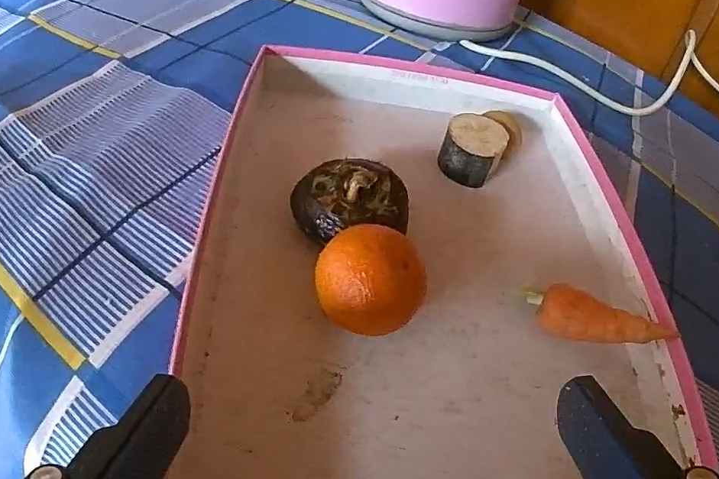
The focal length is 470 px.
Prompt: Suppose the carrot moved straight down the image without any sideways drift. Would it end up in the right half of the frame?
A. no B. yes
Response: B.

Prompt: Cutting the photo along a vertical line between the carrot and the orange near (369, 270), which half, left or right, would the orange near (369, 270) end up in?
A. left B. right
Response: A.

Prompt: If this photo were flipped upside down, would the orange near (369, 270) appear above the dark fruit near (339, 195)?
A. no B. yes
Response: B.

